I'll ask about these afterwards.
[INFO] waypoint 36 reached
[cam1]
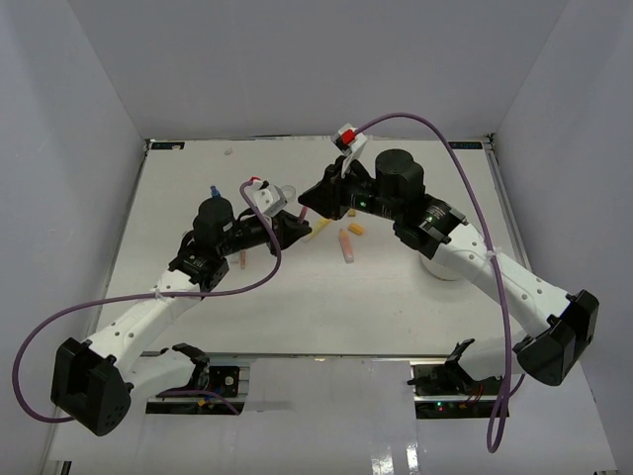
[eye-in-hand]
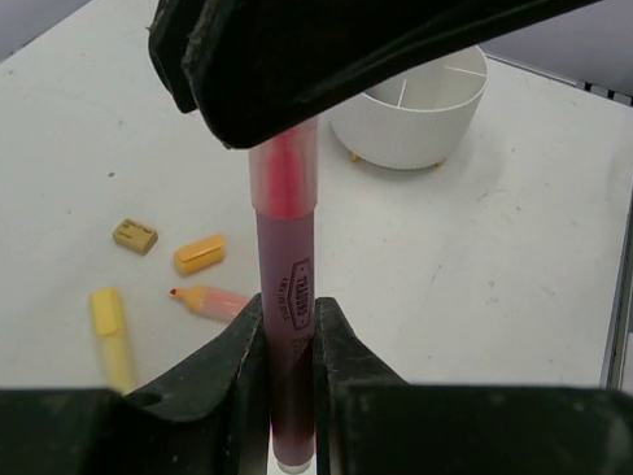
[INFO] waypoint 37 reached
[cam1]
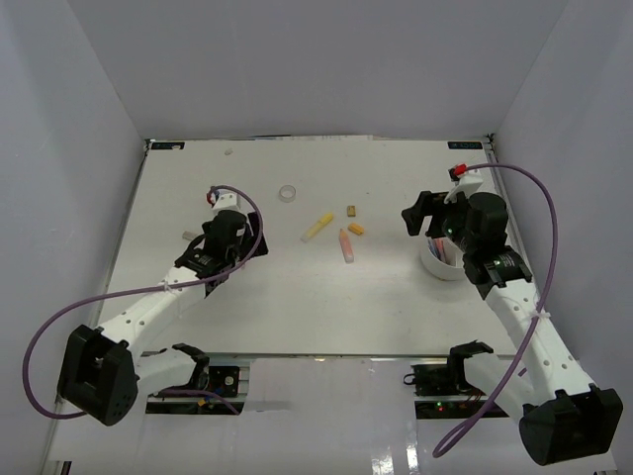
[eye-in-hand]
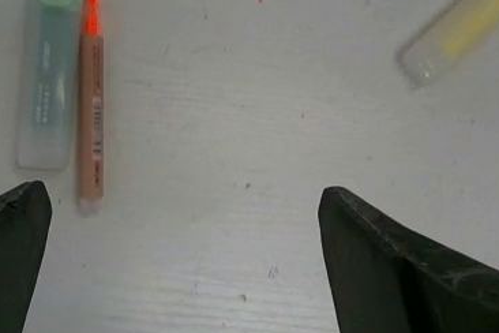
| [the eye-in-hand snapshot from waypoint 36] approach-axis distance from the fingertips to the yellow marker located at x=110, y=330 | 0.118 m |
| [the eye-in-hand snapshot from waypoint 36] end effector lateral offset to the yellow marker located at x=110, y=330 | left 0.153 m |
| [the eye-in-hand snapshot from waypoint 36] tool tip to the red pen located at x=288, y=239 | 0.058 m |
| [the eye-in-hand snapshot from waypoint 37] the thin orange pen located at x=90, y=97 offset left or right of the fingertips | left 0.047 m |
